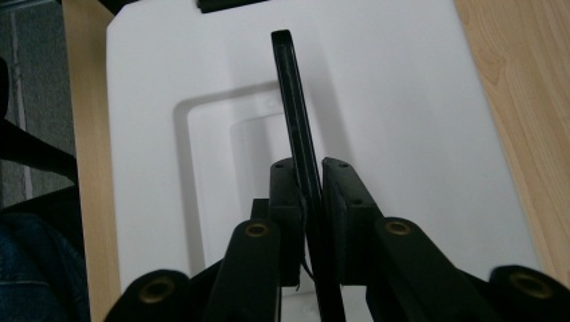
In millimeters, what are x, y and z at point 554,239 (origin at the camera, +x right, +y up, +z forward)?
(228, -66, 245)

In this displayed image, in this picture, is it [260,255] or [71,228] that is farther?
[71,228]

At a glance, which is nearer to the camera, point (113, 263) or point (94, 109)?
point (113, 263)

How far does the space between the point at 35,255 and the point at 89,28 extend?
0.249 m

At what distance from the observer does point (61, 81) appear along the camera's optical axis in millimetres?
1019

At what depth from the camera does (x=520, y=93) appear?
0.265 metres

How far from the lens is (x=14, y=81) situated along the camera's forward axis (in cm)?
104.1

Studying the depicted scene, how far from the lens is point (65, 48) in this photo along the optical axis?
3.411 ft

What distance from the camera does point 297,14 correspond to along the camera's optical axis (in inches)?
7.38

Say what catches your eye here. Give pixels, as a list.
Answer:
- lid (403, 134)
- black carry handle (296, 114)

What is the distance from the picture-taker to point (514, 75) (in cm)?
26.7

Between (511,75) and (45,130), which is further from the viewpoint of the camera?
(45,130)

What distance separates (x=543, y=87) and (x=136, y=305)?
35.1 centimetres

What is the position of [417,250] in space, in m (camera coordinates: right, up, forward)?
(0.029, -0.019, 0.063)

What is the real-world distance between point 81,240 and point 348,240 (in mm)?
391

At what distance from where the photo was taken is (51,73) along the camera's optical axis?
1.029 metres

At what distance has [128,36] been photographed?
0.650 ft

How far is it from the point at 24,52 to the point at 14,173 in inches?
17.53
